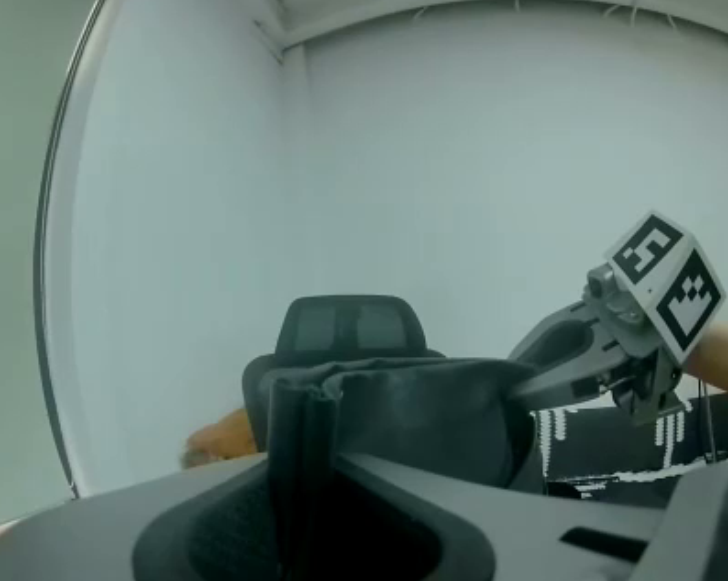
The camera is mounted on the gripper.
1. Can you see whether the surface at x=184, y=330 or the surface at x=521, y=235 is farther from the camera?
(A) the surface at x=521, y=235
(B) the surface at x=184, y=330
A
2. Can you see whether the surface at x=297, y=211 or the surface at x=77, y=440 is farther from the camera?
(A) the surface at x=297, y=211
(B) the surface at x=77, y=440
A
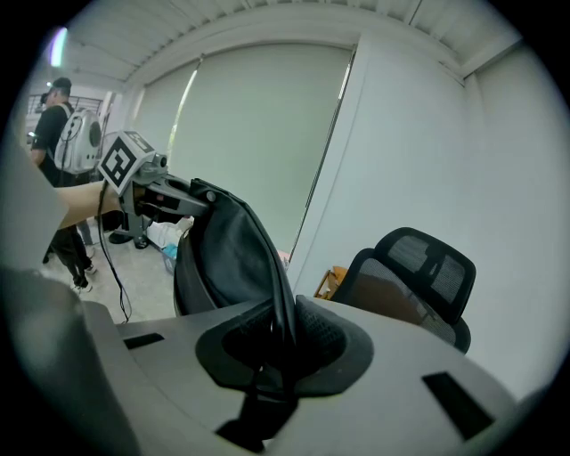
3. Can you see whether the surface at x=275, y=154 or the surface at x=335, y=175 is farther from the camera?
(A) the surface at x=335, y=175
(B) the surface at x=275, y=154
B
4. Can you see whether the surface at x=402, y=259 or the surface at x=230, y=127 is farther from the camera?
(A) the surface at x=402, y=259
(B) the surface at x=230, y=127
B
